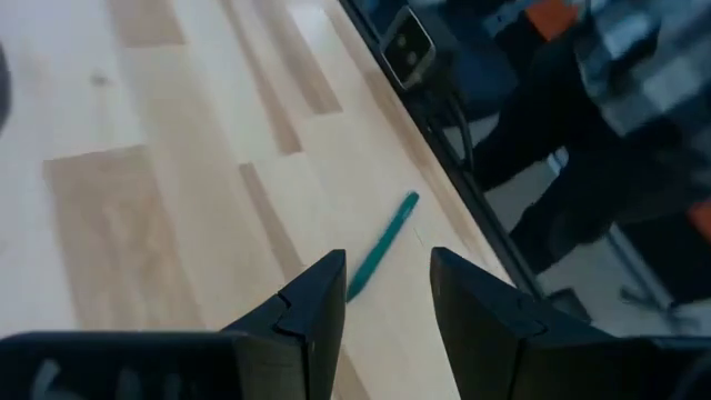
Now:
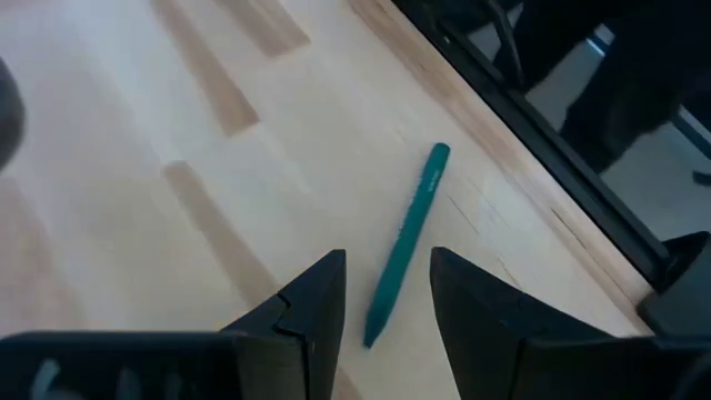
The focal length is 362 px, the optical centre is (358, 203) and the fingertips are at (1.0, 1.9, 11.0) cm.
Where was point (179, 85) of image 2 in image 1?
[255, 116]
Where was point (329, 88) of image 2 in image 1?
[349, 142]
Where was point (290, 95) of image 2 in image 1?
[324, 140]
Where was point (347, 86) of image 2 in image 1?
[360, 143]
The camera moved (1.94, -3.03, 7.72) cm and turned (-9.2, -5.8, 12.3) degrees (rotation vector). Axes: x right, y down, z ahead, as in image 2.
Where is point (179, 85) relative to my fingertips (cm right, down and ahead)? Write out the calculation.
Match in image 1: (255, 116)
Lens distortion: small
Corrected for the turn = (255, 116) rotated by (9.2, 5.8, -12.3) degrees = (267, 76)
Disparity in x = 267 − 179 = 88 px
Pixels from centre = 267 − 358 = -91 px
Depth = (focal length × move right − pixels from centre × move ahead) ÷ disparity = (362 × 1.94 − (-91) × 7.72) ÷ 88 = (702.28 − (-702.52)) ÷ 88 = 1404.8 ÷ 88 = 16.0 cm
Right of the camera = (x − centre x) × depth ÷ focal length = (179 − 358) × 16.0 ÷ 362 = -7.9 cm
Down from the camera = (y − centre y) × depth ÷ focal length = (85 − 203) × 16.0 ÷ 362 = -5.2 cm
Offset = (right, down, depth) − fingertips = (-7.9, -5.2, 16.0) − (1.0, 1.9, 11.0) = (-8.9, -7.1, 5.0) cm
Between the fingers? no
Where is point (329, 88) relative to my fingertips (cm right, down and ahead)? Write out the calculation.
Match in image 1: (349, 142)
Lens distortion: small
Corrected for the turn = (349, 142) rotated by (9.2, 5.8, -12.3) degrees = (366, 80)
Disparity in x = 366 − 329 = 37 px
Pixels from centre = 366 − 358 = 8 px
Depth = (focal length × move right − pixels from centre × move ahead) ÷ disparity = (362 × 1.94 − 8 × 7.72) ÷ 37 = (702.28 − 61.76) ÷ 37 = 640.52 ÷ 37 = 17.3 cm
Right of the camera = (x − centre x) × depth ÷ focal length = (329 − 358) × 17.3 ÷ 362 = -1.4 cm
Down from the camera = (y − centre y) × depth ÷ focal length = (88 − 203) × 17.3 ÷ 362 = -5.5 cm
Offset = (right, down, depth) − fingertips = (-1.4, -5.5, 17.3) − (1.0, 1.9, 11.0) = (-2.4, -7.4, 6.3) cm
Between the fingers? no
